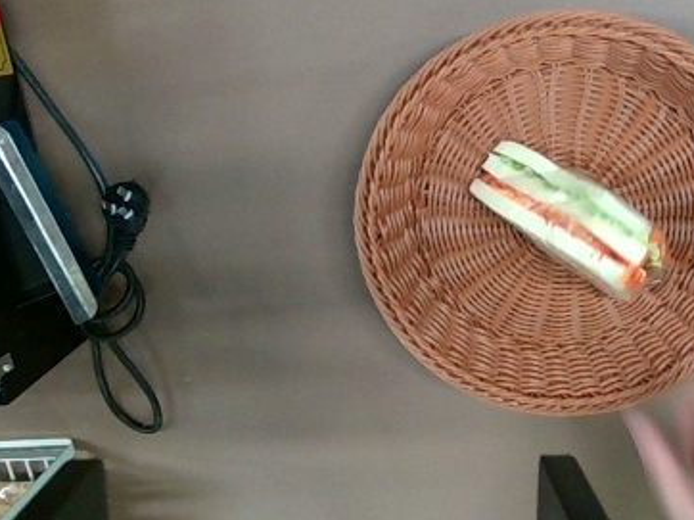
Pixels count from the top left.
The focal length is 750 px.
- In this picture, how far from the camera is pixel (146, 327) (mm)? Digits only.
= 670
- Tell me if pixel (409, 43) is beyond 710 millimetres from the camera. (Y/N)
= N
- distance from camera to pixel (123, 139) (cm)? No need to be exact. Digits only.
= 61
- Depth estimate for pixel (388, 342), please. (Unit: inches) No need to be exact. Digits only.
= 25
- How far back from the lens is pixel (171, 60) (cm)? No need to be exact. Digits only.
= 58
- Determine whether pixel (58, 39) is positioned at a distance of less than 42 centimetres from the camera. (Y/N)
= N
